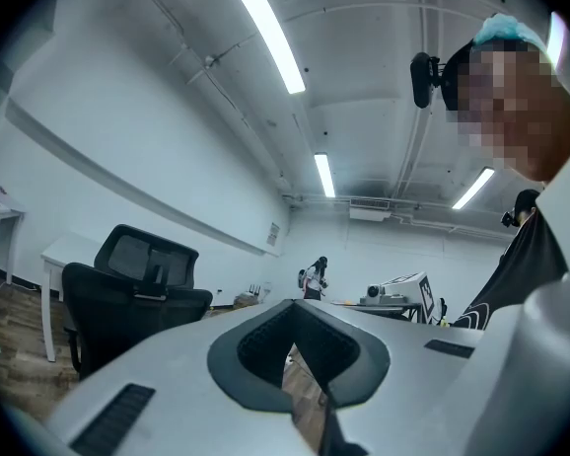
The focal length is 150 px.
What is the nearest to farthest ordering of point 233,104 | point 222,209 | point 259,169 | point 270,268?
point 233,104, point 222,209, point 259,169, point 270,268

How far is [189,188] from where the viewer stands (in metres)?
1.673

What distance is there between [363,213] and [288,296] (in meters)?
2.610

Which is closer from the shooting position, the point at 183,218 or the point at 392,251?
the point at 183,218

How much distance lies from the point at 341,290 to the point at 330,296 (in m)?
0.277

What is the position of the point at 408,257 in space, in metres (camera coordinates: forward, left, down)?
(2.671, -2.711, 0.645)

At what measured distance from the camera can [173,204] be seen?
151.5 cm

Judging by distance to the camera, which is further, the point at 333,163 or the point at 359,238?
the point at 359,238

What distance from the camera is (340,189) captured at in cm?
322.5

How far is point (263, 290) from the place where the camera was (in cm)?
344.8

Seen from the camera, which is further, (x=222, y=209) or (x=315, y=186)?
(x=315, y=186)

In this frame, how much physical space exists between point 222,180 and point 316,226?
8.299 ft

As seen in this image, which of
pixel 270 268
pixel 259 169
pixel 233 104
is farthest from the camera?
pixel 270 268

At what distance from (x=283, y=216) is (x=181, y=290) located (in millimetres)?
3492

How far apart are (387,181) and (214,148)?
3106mm

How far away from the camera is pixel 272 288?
3682 mm

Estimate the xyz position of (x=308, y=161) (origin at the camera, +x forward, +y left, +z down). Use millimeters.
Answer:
(2625, -429, -1247)

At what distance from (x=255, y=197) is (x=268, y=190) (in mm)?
444

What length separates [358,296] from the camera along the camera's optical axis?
2.861 metres

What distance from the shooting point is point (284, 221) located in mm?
3893

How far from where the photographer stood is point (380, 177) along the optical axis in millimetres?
2508

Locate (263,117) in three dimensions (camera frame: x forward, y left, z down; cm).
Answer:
(198.2, 33.5, -169.5)

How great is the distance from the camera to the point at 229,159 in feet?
7.015
